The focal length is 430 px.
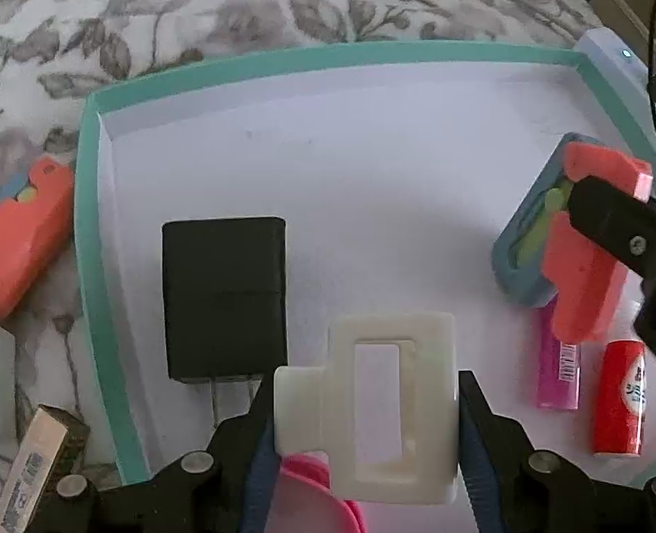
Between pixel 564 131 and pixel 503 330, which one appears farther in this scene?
pixel 564 131

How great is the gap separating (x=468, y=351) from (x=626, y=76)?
0.24m

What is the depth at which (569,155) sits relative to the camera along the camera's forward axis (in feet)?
0.41

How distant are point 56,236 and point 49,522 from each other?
120 millimetres

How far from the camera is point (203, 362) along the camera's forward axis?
4.84 inches

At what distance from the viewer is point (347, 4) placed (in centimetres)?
22.5

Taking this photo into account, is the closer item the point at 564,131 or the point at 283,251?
the point at 283,251

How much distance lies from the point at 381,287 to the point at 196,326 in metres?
0.07

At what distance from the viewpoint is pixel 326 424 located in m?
0.10

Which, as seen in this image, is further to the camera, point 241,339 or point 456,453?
point 241,339

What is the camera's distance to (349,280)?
16.7 centimetres

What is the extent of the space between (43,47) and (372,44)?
0.20m

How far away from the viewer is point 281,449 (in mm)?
99

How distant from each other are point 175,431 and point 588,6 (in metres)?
0.50

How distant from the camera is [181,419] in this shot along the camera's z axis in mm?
138

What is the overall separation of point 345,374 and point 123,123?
0.15m

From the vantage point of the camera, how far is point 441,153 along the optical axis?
0.20m

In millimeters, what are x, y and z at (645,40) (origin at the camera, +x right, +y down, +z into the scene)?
(344, -256, 326)

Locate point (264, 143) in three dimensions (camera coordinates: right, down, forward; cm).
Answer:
(-2.9, -5.5, 18.6)

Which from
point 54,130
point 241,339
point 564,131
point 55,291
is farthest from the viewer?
point 564,131

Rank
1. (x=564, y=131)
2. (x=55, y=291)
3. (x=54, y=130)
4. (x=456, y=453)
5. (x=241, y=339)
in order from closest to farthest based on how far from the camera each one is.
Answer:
(x=456, y=453)
(x=241, y=339)
(x=55, y=291)
(x=54, y=130)
(x=564, y=131)

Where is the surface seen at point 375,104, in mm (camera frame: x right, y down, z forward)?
(23, -82, 204)

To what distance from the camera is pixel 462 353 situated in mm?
161
